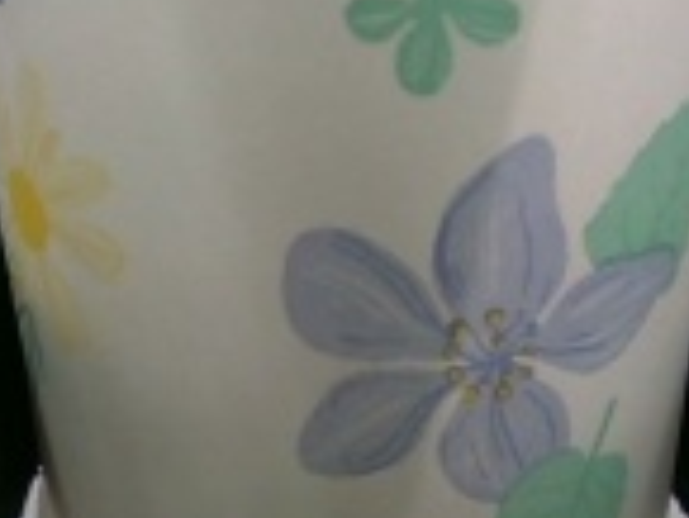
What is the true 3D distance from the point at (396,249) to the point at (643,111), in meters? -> Looks like 0.020 metres.
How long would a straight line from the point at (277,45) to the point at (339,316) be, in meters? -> ~0.019 metres
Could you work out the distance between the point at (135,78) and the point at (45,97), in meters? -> It's about 0.009 metres.
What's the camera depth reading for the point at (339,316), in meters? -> 0.073 metres, roughly.
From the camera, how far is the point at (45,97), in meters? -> Looks like 0.074 metres.
